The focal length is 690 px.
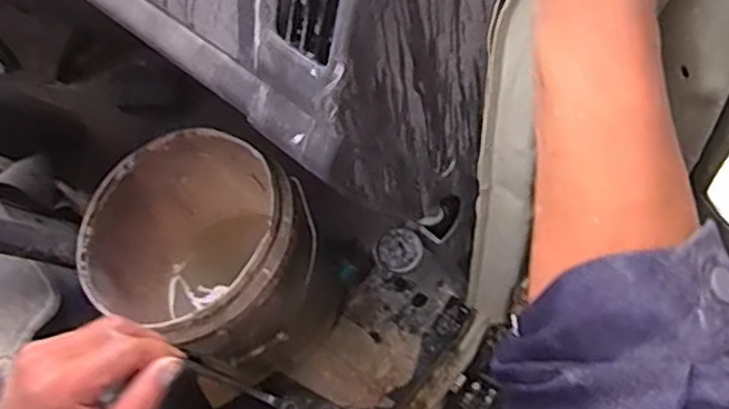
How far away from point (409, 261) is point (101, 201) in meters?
0.40

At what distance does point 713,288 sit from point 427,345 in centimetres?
71.9

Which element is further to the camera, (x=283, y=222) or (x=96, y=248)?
(x=96, y=248)

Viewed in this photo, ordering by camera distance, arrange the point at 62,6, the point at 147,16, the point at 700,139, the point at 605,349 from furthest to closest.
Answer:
1. the point at 62,6
2. the point at 147,16
3. the point at 700,139
4. the point at 605,349

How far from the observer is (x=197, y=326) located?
2.434 ft

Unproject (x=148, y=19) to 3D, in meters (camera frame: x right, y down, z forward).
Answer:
(-0.180, -0.154, 0.574)

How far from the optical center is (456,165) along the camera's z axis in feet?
2.15

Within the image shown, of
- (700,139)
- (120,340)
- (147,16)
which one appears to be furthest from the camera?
(147,16)

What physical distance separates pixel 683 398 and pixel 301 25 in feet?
0.99

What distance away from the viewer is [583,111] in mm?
279

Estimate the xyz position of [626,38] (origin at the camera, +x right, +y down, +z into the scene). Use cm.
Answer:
(10.1, -6.4, 26.7)

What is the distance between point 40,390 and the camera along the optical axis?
0.42 m

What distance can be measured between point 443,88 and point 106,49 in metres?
0.92

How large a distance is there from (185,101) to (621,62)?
3.288ft

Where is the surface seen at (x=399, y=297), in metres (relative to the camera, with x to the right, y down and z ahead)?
(0.051, 0.136, 1.009)

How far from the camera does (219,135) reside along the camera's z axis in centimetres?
86.4

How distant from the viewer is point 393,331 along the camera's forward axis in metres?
0.99

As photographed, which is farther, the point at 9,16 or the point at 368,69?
the point at 9,16

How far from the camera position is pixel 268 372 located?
3.152ft

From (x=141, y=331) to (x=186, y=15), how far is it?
24.1cm

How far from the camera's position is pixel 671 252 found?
26.8 cm

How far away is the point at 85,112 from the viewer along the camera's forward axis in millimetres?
1256

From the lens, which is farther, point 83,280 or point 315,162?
point 83,280
